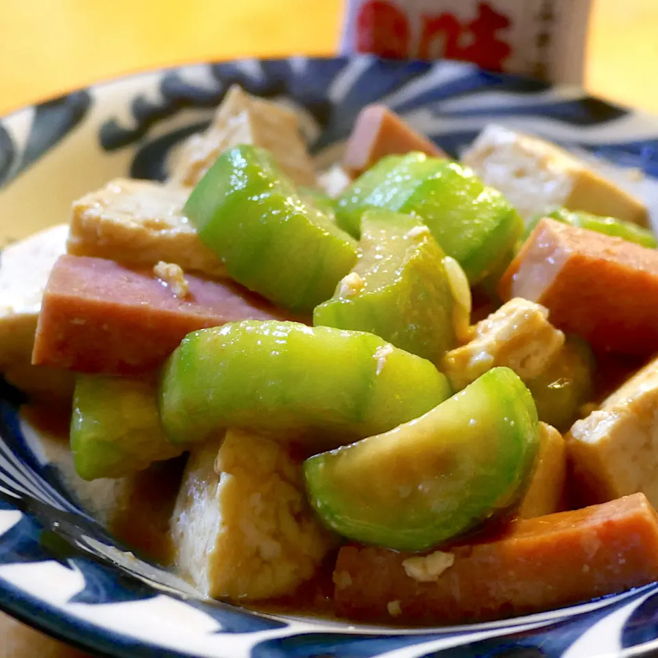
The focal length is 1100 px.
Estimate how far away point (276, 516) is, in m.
0.194
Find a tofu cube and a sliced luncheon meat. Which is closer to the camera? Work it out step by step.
Tofu cube: at (546, 177), depth ≈ 26.5 cm
Sliced luncheon meat: at (129, 314), depth ≈ 20.1 cm
Compare the depths: 20.1 < 26.5
Closer to the camera: sliced luncheon meat
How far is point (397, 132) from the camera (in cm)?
27.7
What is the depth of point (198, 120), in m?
0.304
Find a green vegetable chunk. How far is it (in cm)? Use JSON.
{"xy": [293, 384], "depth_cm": 18.6}
